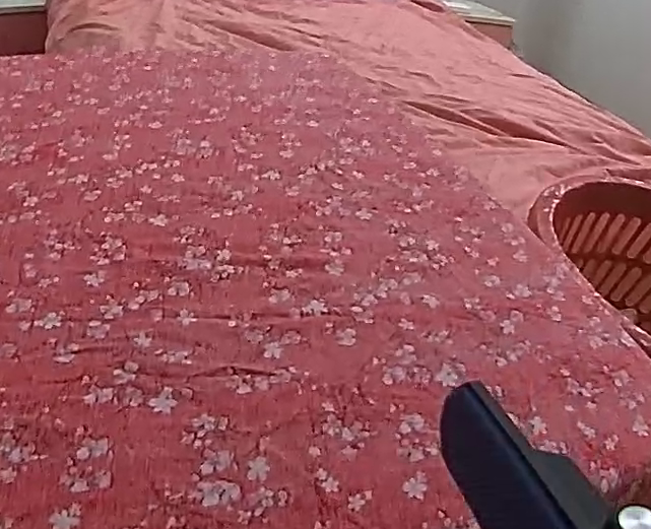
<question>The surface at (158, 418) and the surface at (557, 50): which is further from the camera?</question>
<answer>the surface at (557, 50)</answer>
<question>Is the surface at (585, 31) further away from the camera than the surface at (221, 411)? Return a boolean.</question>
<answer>true</answer>
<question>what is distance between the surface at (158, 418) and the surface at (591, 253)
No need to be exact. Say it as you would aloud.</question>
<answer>forty-eight centimetres</answer>
